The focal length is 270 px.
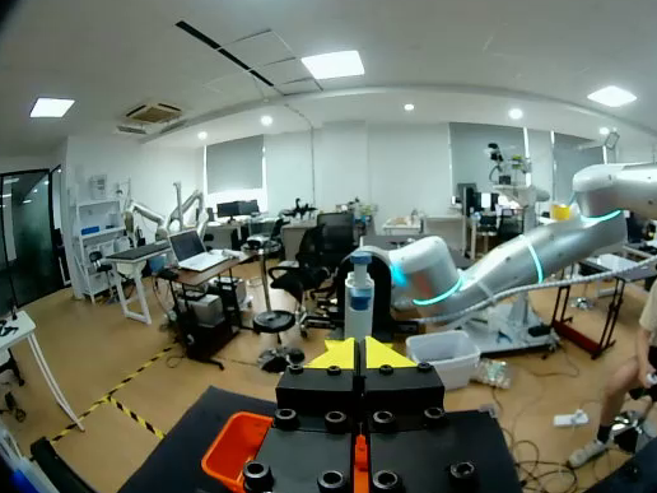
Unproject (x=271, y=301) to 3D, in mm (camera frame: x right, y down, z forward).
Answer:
(-672, 643, 3098)

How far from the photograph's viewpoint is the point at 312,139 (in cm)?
494.2

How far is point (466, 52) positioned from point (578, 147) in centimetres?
421.1

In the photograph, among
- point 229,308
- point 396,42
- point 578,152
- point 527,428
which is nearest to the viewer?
point 527,428

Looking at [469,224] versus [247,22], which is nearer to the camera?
[247,22]

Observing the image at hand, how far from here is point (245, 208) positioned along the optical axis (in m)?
5.439

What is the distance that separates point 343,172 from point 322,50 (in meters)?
2.774

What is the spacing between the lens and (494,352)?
157.5 cm

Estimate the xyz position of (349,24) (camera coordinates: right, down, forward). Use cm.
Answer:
(11.3, -179.4, 164.6)

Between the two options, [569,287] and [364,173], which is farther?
[364,173]

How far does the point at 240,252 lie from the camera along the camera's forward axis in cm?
225.7

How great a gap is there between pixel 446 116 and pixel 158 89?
441.2cm

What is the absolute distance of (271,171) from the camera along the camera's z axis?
525.9 cm

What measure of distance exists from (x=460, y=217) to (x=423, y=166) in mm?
1146

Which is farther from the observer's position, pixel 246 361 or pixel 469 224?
pixel 469 224

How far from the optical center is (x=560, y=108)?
2.420m

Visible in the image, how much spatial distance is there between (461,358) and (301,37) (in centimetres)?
271.8

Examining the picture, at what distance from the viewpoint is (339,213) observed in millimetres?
3191

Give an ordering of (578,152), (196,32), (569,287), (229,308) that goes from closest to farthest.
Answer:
(196,32), (569,287), (229,308), (578,152)

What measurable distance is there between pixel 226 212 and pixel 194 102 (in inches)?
111.39

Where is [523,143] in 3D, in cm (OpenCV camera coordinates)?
(380.3, -204.3, 402.0)

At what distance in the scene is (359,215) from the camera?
3.797m

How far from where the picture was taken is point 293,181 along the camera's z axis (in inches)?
204.03
